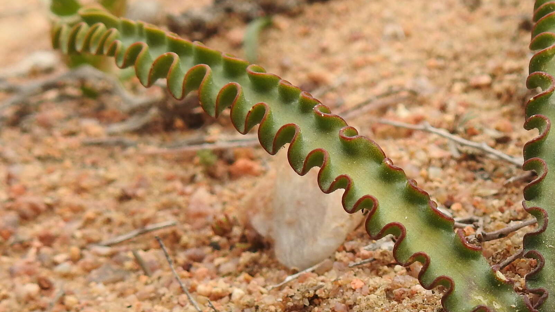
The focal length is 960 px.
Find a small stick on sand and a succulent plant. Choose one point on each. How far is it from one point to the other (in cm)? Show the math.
Small stick on sand: at (456, 140), depth ~ 16.2 cm
Succulent plant: at (383, 183), depth ~ 13.1 cm
Difference in the image plane ~ 1.4 cm
Depth difference = 16.2 - 13.1 = 3.1 cm
Straight-line distance = sqrt(difference in the image plane**2 + depth difference**2) = sqrt(1.4**2 + 3.1**2) = 3.4 cm
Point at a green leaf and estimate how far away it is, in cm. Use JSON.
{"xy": [335, 174], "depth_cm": 13.0}
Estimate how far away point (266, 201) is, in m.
0.164
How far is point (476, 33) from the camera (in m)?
0.215
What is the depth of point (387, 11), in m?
0.236
